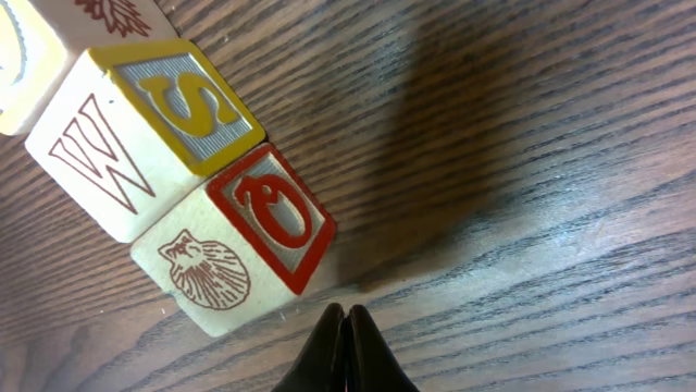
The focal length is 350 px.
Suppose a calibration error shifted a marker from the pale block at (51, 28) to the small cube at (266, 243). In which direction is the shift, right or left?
right

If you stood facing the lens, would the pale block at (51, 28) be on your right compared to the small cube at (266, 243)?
yes

